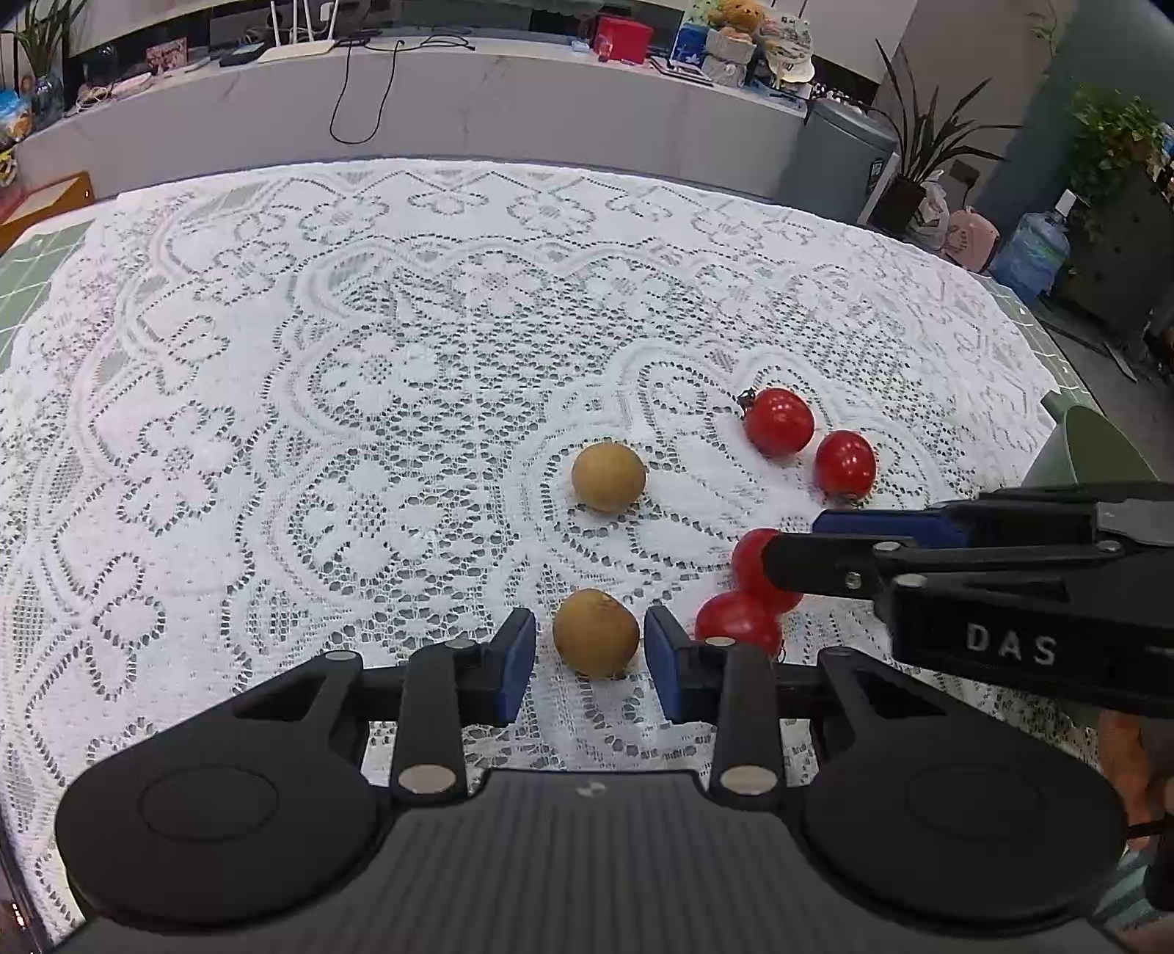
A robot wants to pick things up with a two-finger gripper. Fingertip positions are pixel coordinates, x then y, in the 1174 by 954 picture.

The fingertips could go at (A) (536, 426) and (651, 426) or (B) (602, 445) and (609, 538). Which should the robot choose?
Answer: B

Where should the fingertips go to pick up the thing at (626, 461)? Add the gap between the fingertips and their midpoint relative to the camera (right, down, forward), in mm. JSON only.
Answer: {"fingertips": [[542, 487], [666, 487]], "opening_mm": 50, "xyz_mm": [6, -1, 214]}

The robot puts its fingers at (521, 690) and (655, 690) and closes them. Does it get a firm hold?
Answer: No

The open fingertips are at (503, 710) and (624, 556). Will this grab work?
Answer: Yes

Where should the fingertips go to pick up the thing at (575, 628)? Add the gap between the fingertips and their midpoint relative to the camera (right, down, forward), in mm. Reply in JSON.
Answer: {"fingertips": [[526, 602], [654, 682]], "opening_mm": 50, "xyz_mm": [0, 51, 177]}

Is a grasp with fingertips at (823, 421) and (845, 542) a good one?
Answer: Yes

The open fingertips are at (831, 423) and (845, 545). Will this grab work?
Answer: Yes

